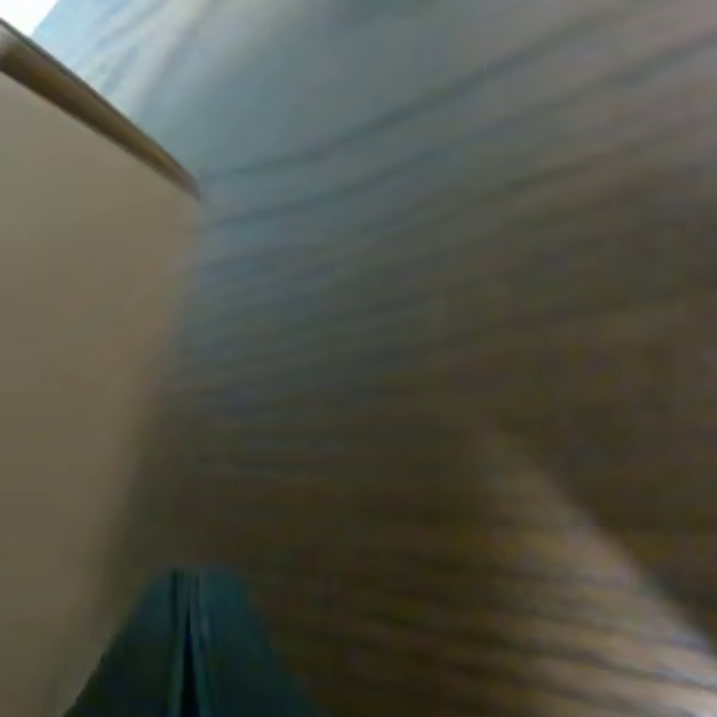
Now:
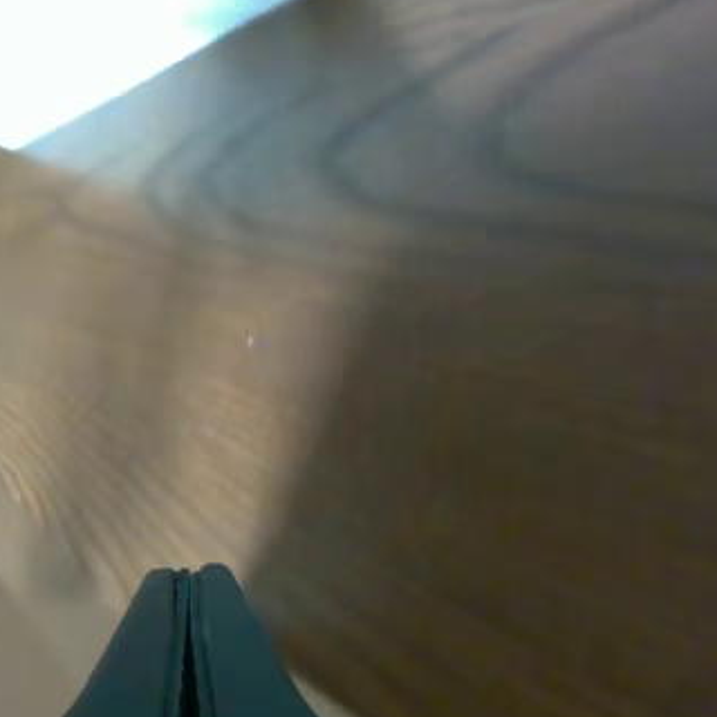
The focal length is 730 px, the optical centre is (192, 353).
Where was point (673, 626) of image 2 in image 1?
[388, 622]
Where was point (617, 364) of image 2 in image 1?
[283, 345]
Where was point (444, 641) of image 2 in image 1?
hidden
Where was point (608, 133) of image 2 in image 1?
[231, 119]
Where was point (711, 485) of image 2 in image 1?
[382, 446]
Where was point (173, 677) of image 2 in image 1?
on the gripper
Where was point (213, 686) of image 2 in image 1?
on the gripper
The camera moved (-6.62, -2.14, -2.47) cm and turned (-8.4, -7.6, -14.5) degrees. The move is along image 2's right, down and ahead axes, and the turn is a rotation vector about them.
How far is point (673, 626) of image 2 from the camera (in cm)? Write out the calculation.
Match in image 1: (388, 622)
Lens distortion: small
Without the rotation = (388, 622) rotated by (8.4, 7.6, 14.5) degrees = (422, 566)
Disparity in x = 422 - 673 = -251 px
Pixels from centre = 422 - 192 = 230 px
Depth = (focal length * move right - pixels from centre * move ahead) / disparity = (730 * (-6.62) - 230 * (-2.47)) / (-251) = (-4832.6 - (-568.1)) / (-251) = -4264.5 / (-251) = 17.0 cm
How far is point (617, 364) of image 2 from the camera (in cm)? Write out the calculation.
Match in image 1: (283, 345)
Lens distortion: small
Without the rotation = (283, 345) rotated by (8.4, 7.6, 14.5) degrees = (397, 273)
Disparity in x = 397 - 617 = -220 px
Pixels from centre = 397 - 192 = 205 px
Depth = (focal length * move right - pixels from centre * move ahead) / disparity = (730 * (-6.62) - 205 * (-2.47)) / (-220) = (-4832.6 - (-506.35)) / (-220) = -4326.25 / (-220) = 19.7 cm
